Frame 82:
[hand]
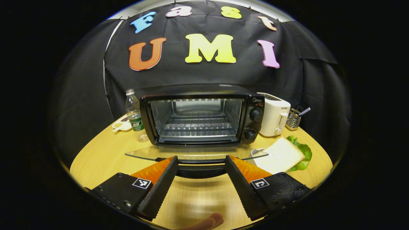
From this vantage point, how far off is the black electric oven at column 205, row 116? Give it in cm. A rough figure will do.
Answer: ~42 centimeters
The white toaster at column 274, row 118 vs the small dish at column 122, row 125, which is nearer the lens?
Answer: the white toaster
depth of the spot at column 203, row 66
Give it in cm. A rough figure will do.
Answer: ~58 centimeters
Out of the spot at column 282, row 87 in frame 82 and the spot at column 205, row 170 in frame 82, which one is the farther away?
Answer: the spot at column 282, row 87 in frame 82
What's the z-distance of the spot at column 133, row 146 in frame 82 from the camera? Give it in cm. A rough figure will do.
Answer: ~30 centimeters
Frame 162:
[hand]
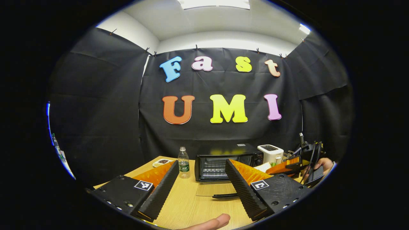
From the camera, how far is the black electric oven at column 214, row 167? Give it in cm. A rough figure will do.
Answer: ~51 centimeters
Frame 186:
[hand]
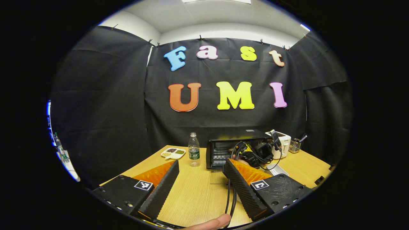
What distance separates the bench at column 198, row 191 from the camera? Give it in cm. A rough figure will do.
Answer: ~28 centimeters
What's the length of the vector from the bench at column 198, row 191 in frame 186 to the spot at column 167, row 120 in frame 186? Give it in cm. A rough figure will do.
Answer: ~72 centimeters
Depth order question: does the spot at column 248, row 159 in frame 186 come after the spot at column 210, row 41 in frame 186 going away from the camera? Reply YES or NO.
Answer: NO
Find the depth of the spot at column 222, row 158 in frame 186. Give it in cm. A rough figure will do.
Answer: ~48 centimeters
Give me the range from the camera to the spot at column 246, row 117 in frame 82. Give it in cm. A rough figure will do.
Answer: ~24 centimeters
